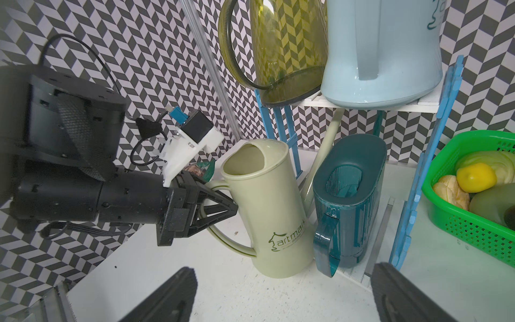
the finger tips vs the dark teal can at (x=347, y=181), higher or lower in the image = Lower.
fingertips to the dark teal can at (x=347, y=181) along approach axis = 18.6 centimetres.
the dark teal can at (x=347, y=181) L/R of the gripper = Right.
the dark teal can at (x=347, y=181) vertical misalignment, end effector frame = Down 6.1 centimetres.
